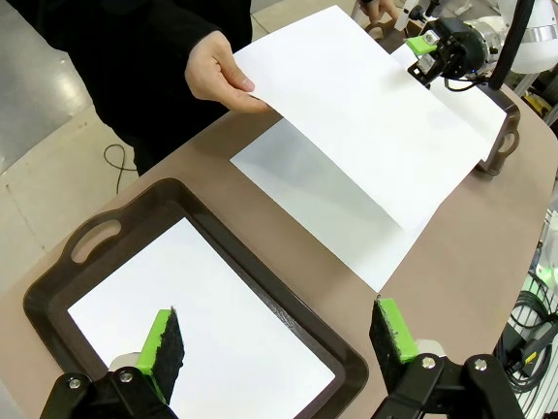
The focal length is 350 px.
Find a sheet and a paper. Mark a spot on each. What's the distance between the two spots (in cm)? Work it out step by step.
Sheet: at (282, 162), depth: about 54.5 cm
Paper: at (250, 373), depth: about 40.5 cm
Gap in the image plane: about 28.2 cm
Depth gap = 54.5 - 40.5 = 14.0 cm
Distance = sqrt(gap in the image plane^2 + depth gap^2) = sqrt(28.2^2 + 14.0^2) = 31.5 cm
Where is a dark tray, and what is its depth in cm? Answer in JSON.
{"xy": [168, 203], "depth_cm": 49.1}
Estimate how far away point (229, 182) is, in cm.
52.2
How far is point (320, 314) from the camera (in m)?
0.453
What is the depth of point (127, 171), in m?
1.510
